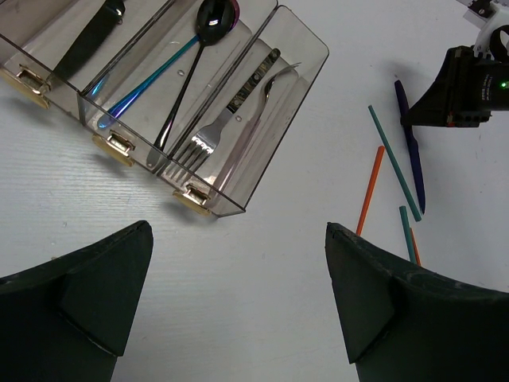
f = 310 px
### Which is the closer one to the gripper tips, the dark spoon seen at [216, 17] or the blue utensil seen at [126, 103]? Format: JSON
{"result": "blue utensil"}

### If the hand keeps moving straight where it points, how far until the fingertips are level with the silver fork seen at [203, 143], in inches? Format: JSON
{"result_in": 6.6}

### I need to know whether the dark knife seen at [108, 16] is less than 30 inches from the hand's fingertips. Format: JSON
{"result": true}

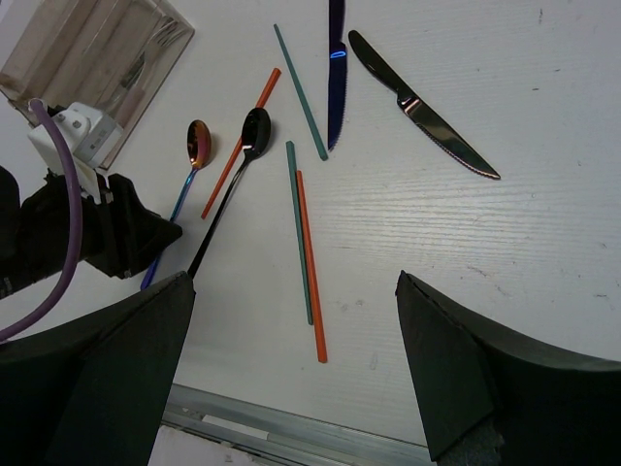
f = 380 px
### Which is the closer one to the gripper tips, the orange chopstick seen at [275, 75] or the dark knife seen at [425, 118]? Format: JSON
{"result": "dark knife"}

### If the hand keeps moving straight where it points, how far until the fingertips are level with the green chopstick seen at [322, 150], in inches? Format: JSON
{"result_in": 8.9}

